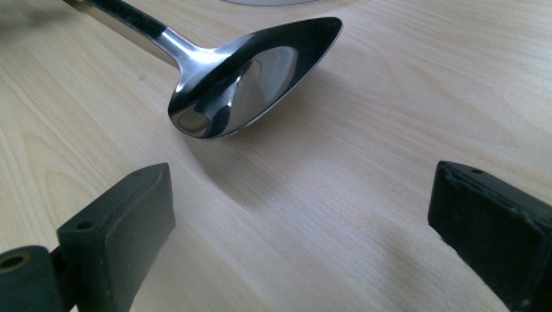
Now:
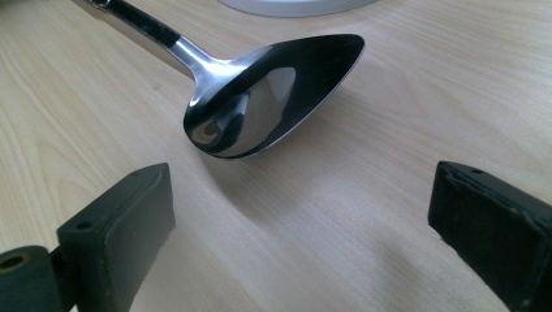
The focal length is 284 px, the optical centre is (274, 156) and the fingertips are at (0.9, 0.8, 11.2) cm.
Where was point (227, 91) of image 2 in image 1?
[212, 78]
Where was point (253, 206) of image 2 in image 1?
[238, 188]
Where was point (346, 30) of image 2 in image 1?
[328, 15]
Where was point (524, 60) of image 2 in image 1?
[501, 40]
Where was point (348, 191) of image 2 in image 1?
[330, 171]
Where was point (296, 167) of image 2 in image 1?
[279, 149]
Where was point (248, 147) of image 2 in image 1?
[230, 130]
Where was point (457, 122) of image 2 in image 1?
[437, 102]
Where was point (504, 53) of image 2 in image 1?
[482, 34]
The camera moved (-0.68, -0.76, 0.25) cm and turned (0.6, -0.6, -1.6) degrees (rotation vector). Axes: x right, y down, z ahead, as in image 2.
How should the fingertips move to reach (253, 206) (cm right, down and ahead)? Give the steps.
Same point in image 1: (238, 188)
Lens distortion: small
Corrected for the turn = (238, 188) rotated by (-0.6, 0.6, 1.6) degrees = (240, 190)
Disparity in y = 190 − 206 = -16 px
Pixels from centre = 190 − 156 = 34 px
Depth = (focal length × move down − pixels from centre × move ahead) / disparity = (284 × (-0.76) − 34 × 0.25) / (-16) = (-215.84 − 8.5) / (-16) = -224.34 / (-16) = 14.0 cm
Right of the camera = (x − centre x) × depth / focal length = (253 − 274) × 14.0 / 284 = -1.0 cm
Down from the camera = (y − centre y) × depth / focal length = (206 − 156) × 14.0 / 284 = 2.5 cm
Offset = (right, down, depth) − fingertips = (-1.0, 2.5, 14.0) − (0.9, 0.8, 11.2) = (-1.9, 1.7, 2.8) cm
Between the fingers? no
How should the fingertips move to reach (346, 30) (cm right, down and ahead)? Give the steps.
Same point in image 1: (328, 15)
Lens distortion: small
Corrected for the turn = (328, 15) rotated by (-0.6, 0.6, 1.6) degrees = (335, 20)
Disparity in x = 335 − 346 = -11 px
Pixels from centre = 335 − 274 = 61 px
Depth = (focal length × move right − pixels from centre × move ahead) / disparity = (284 × (-0.68) − 61 × 0.25) / (-11) = (-193.12 − 15.25) / (-11) = -208.37 / (-11) = 18.9 cm
Right of the camera = (x − centre x) × depth / focal length = (346 − 274) × 18.9 / 284 = 4.8 cm
Down from the camera = (y − centre y) × depth / focal length = (30 − 156) × 18.9 / 284 = -8.4 cm
Offset = (right, down, depth) − fingertips = (4.8, -8.4, 18.9) − (0.9, 0.8, 11.2) = (3.9, -9.2, 7.7) cm
Between the fingers? no
